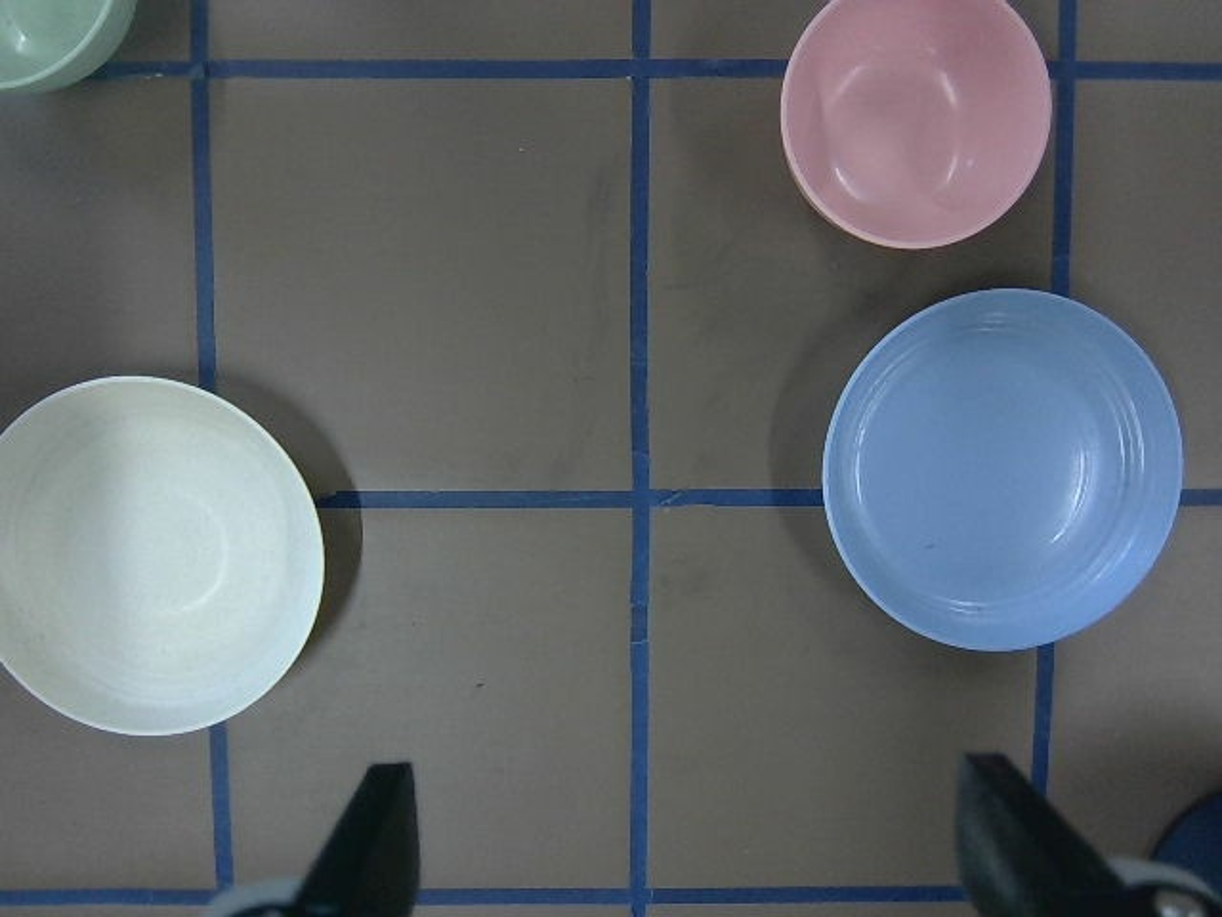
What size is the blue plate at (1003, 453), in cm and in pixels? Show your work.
True span ~ 20.1 cm
Edge pixels: (1002, 291), (1002, 648)
Span in the image = 648 - 291 = 357 px
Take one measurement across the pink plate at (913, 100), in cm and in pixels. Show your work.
True span ~ 13.4 cm
Edge pixels: (781, 124), (1049, 124)
Span in the image = 1049 - 781 = 268 px
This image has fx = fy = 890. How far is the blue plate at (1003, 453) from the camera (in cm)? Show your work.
Depth = focal length * true span / span in the image = 890 * 20.1 / 357 = 50.1 cm
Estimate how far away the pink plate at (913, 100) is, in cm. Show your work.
Depth = focal length * true span / span in the image = 890 * 13.4 / 268 = 44.5 cm
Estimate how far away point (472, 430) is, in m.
0.51
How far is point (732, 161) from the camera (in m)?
0.50
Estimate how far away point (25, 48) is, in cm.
48.9
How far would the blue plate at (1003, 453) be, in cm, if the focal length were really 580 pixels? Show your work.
Depth = focal length * true span / span in the image = 580 * 20.1 / 357 = 32.7 cm
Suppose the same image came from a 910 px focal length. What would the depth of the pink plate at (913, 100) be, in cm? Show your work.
Depth = focal length * true span / span in the image = 910 * 13.4 / 268 = 45.5 cm
